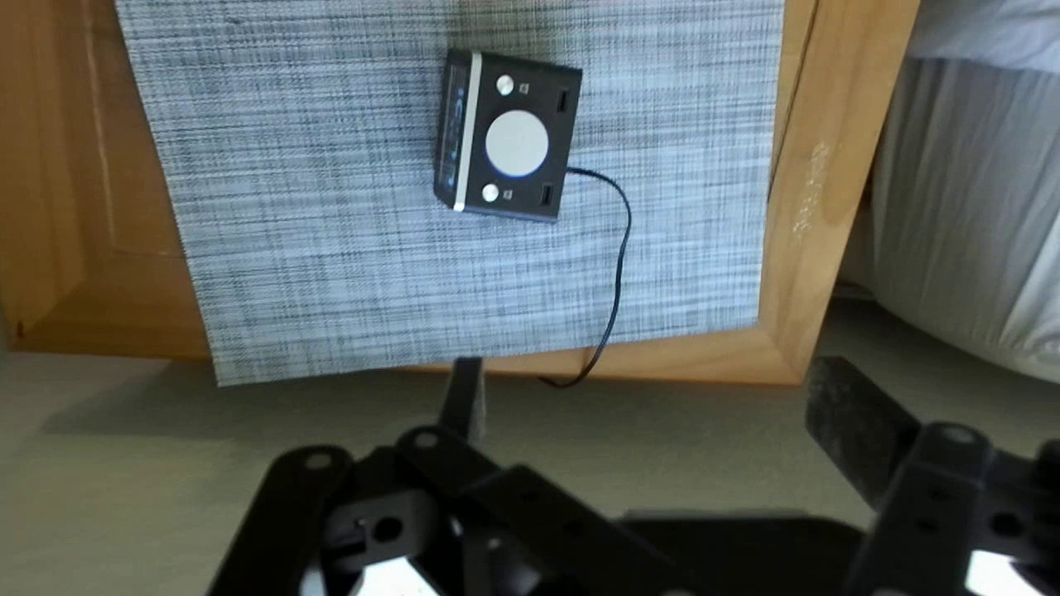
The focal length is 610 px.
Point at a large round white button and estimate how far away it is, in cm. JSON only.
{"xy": [517, 143], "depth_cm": 38.2}
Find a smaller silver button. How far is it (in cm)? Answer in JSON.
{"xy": [506, 84], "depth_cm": 37.1}
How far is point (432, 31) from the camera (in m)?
0.413
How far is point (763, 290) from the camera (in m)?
0.523
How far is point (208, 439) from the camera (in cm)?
51.5
